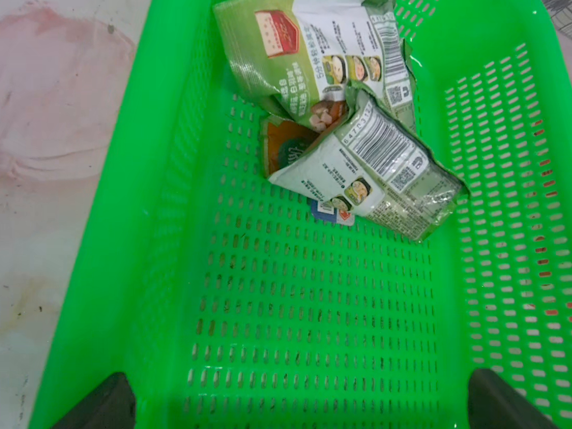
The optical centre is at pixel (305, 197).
Query: Using the camera's axis convention (x right, y down, z forward), give the vector in centimetres that goes from the gripper's fingertips to the packet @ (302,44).
Result: (0.1, -13.1, 10.6)
